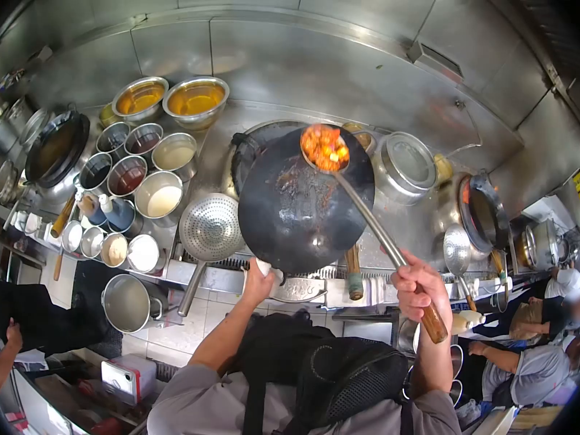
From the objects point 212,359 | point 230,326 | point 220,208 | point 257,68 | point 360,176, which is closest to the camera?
point 212,359

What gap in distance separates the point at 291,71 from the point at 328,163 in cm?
94.9

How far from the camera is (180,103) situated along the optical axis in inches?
32.61

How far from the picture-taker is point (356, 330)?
3.977ft

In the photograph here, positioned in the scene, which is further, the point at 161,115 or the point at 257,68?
the point at 257,68

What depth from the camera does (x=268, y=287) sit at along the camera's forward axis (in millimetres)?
564

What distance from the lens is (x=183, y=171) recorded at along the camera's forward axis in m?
0.792

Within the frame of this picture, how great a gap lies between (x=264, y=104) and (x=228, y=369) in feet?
3.757

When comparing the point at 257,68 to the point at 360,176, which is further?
the point at 257,68

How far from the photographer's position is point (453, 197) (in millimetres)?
1000

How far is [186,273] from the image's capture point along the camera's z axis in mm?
670

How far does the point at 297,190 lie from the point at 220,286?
1.343ft

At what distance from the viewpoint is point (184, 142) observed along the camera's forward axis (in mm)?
766

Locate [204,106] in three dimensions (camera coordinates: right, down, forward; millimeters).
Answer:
(-387, -511, 881)

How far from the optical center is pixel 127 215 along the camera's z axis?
0.595 metres

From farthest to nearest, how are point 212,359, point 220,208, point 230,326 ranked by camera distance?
1. point 220,208
2. point 230,326
3. point 212,359

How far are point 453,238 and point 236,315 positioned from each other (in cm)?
107.5

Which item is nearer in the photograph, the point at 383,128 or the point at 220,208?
the point at 220,208

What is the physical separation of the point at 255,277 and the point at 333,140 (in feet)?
1.303

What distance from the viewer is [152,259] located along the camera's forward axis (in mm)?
581

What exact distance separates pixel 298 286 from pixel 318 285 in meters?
0.072

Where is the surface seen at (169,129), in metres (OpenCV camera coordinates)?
(-0.560, -0.415, 0.876)

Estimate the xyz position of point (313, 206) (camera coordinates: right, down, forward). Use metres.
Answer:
(0.081, -0.037, 0.747)
